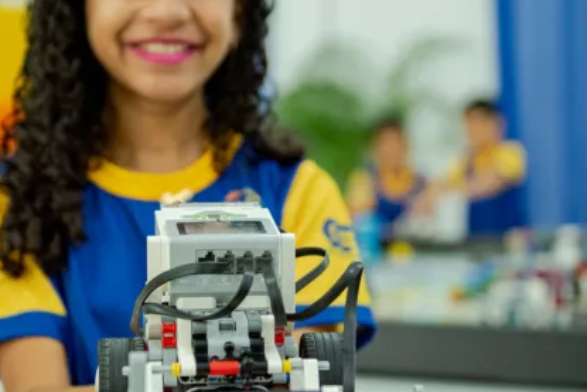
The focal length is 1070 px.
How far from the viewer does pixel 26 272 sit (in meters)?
1.12

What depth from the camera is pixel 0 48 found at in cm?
597

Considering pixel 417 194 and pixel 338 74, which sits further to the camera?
pixel 338 74

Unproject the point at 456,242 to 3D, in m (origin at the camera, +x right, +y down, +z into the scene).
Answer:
(0.78, 0.22, 5.14)

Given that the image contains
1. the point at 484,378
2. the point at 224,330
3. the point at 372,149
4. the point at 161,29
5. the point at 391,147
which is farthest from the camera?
the point at 372,149

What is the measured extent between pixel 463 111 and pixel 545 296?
13.0 feet

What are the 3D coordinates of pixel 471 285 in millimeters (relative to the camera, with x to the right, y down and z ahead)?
(590, 296, 3570)

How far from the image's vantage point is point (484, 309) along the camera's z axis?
3180mm

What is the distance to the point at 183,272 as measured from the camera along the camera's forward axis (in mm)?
707

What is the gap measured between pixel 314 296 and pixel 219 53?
10.9 inches

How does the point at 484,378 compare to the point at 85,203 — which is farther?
the point at 484,378

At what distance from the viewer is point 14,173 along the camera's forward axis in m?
1.15

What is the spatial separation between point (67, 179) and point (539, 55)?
21.1 ft

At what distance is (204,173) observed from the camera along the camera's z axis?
3.94 feet

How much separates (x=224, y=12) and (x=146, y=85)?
0.11 m

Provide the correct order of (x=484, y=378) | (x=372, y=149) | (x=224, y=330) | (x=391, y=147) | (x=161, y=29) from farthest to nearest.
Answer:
(x=372, y=149)
(x=391, y=147)
(x=484, y=378)
(x=161, y=29)
(x=224, y=330)

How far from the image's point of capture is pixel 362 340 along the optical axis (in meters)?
1.14

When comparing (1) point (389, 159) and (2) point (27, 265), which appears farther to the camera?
(1) point (389, 159)

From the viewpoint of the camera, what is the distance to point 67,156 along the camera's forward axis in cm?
116

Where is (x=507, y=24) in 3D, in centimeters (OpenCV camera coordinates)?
(144, -116, 729)

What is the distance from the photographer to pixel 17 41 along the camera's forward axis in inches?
237

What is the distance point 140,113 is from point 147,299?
0.50 m

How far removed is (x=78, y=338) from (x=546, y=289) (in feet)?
7.63
